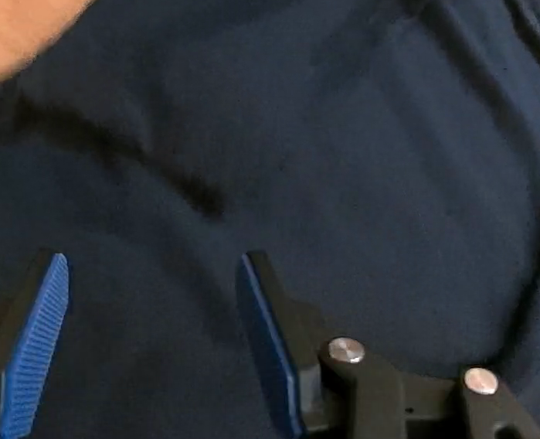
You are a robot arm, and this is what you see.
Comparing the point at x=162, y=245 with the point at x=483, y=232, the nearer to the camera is the point at x=162, y=245.
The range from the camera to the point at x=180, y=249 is 0.165 m.
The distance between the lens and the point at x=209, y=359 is 0.165 m.
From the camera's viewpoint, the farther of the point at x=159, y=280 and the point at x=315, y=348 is the point at x=159, y=280.
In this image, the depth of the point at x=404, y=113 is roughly 0.212 m.
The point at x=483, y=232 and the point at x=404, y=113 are 0.069 m apart.
